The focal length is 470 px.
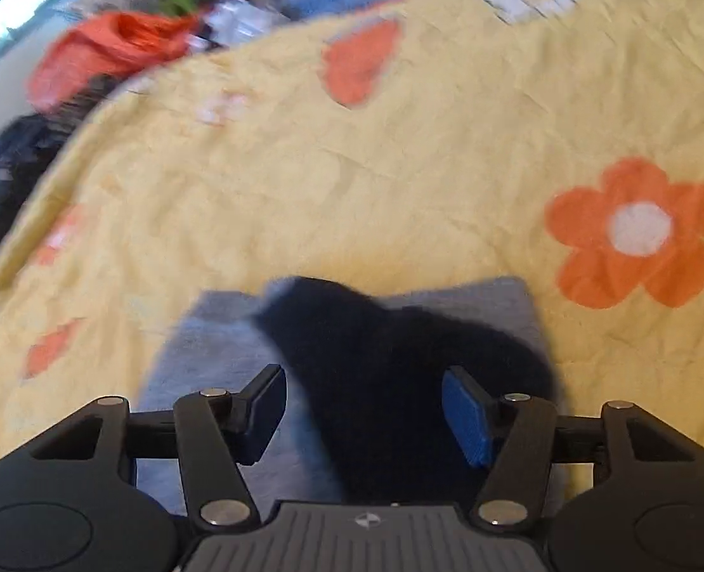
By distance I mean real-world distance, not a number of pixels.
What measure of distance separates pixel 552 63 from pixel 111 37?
809 millimetres

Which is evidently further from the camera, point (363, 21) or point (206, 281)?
point (363, 21)

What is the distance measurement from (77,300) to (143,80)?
40.0 centimetres

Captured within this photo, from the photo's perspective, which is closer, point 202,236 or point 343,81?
point 202,236

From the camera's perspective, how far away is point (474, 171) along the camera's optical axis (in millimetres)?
274

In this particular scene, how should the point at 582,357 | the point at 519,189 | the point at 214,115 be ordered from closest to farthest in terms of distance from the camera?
the point at 582,357
the point at 519,189
the point at 214,115

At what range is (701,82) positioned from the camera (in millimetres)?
230

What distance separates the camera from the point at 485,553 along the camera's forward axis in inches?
2.00

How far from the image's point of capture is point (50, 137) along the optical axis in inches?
25.94

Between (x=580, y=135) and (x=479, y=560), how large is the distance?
0.269m

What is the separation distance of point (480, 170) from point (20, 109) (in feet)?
7.125

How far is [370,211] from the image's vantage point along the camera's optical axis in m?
0.291

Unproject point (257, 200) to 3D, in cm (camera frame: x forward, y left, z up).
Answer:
(34.9, 7.2, 6.4)

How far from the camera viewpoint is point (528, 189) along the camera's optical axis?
247mm

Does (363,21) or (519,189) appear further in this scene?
(363,21)

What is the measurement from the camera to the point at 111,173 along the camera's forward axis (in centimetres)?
51.0

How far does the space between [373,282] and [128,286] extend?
0.217 meters

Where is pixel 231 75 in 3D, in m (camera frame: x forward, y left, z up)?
(0.533, 0.151, 0.259)

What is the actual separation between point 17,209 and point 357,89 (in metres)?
0.538

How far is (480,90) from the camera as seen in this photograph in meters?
0.320

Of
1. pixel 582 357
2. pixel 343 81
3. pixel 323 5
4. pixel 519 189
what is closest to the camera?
pixel 582 357

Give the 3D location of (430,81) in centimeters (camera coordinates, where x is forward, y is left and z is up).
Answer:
(35.2, -6.3, 16.4)

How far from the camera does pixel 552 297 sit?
20.0 centimetres
